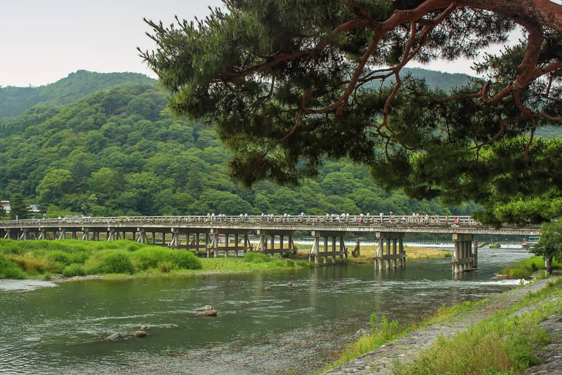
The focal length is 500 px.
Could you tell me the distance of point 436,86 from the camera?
8.13 meters

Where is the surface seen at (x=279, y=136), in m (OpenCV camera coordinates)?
(-0.02, -0.73, 7.13)

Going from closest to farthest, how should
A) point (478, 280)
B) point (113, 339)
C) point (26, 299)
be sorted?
point (113, 339) < point (26, 299) < point (478, 280)

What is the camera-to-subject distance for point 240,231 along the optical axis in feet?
158

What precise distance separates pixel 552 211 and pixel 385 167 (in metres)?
9.39

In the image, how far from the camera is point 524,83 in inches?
234

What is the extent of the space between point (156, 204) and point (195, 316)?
6092 cm

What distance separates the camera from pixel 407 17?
5128mm

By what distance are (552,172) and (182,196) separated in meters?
69.3

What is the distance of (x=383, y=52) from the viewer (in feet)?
24.4

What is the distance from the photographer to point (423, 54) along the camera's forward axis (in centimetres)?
747

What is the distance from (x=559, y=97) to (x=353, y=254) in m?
39.7

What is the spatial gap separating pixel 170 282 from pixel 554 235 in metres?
19.3

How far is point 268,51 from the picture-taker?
514 cm

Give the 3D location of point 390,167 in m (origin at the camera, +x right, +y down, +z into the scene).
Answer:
(1.73, -0.32, 7.91)

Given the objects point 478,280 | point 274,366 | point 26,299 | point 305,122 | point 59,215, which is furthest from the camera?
point 59,215

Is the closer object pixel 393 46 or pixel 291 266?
pixel 393 46

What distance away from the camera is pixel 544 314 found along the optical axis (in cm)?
894

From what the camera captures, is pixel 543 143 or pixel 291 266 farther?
pixel 291 266

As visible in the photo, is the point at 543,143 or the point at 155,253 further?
the point at 155,253

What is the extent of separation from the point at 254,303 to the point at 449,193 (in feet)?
38.6

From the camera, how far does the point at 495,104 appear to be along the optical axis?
7.60 m

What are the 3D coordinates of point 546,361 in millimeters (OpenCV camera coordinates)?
(2859, 1875, 5358)
